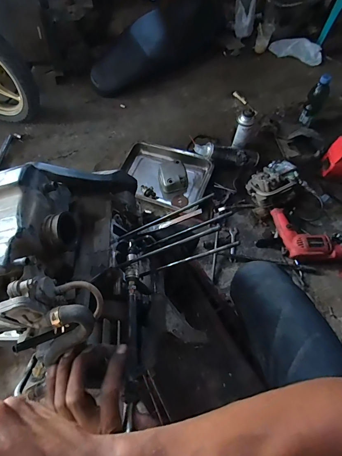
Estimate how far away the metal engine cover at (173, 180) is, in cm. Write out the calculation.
Opposite edges: (170, 160), (170, 201)
Physical size ~ 15.6 cm
Size in the image = 201 - 160 = 41 px
Focal length ~ 290 px
Distance = focal length * physical size / size in the image = 290 * 15.6 / 41 = 110.3 cm
